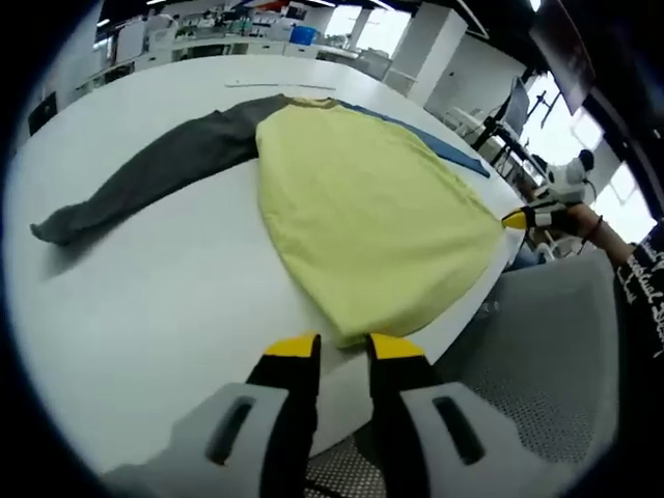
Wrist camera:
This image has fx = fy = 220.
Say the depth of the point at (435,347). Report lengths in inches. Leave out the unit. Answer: 6.1
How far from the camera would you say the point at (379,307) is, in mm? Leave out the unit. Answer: 156
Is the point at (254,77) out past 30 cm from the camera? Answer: yep
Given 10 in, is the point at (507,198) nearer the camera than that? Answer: nope
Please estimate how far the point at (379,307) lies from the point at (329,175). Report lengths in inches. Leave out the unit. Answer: 5.9
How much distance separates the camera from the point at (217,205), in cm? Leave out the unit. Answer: 16.7
